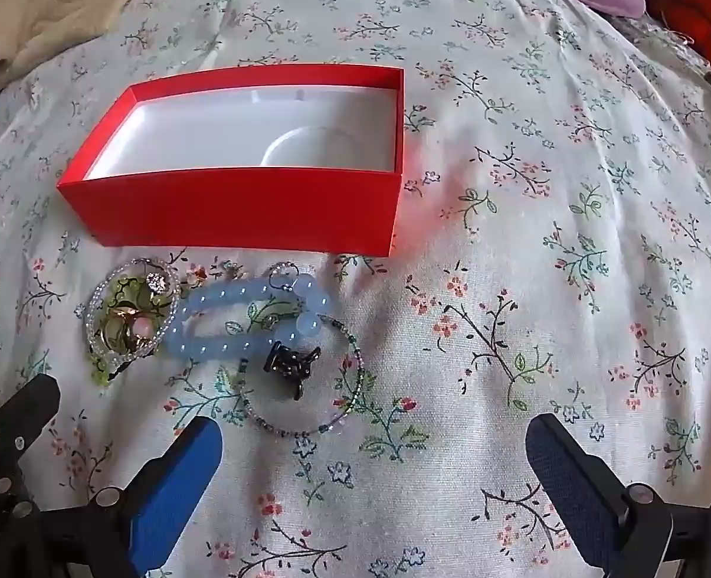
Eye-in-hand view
Operator: Which is closest to the camera between the spot at (566, 75) and the spot at (302, 254)?
Robot: spot at (302, 254)
Operator: Does the camera see the spot at (536, 139) at a greater distance than the spot at (89, 170)?
Robot: yes
Operator: Is the spot at (446, 353) more than 300 mm from where the picture was taken?
Robot: no
Operator: What's the depth to the spot at (553, 547) in millimeters?
Robot: 115
Operator: What's the depth to the spot at (379, 307) in millimeters?
Robot: 171
